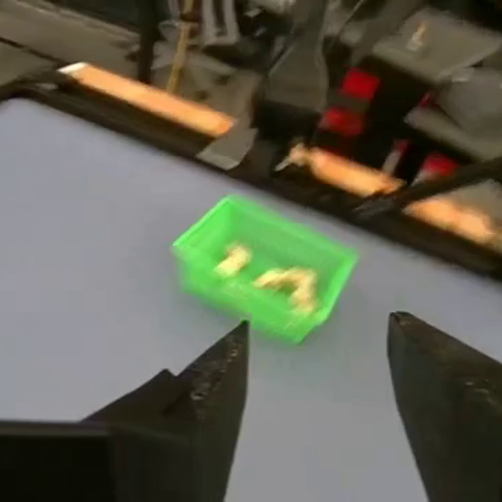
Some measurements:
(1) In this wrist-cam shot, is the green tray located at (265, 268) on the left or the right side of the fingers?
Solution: Left
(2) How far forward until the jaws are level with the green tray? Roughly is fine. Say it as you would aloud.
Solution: Three hundred sixty-eight millimetres
